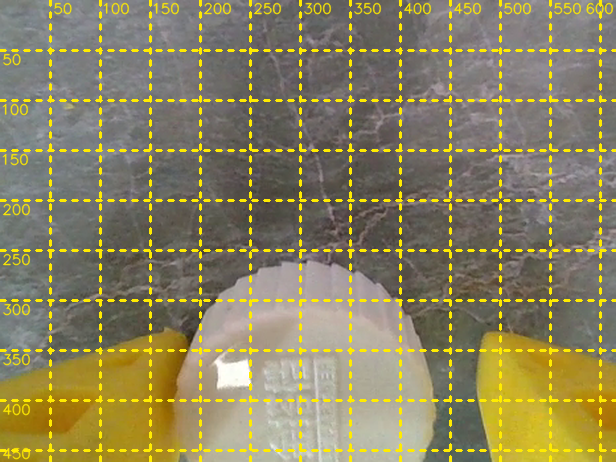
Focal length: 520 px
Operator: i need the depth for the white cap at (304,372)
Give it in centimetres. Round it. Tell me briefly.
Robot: About 8 centimetres.
